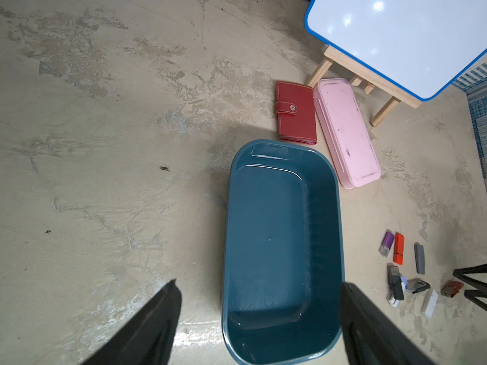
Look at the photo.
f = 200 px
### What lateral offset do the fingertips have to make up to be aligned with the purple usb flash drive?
right 24.6 cm

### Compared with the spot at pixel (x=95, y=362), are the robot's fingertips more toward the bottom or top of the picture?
top

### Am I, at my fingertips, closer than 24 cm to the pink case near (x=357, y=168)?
no

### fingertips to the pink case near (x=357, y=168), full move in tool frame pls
right 17.1 cm, then down 6.6 cm, then forward 28.0 cm

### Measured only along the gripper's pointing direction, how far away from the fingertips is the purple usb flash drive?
24.7 cm

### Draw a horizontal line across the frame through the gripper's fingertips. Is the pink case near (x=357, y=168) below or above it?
above

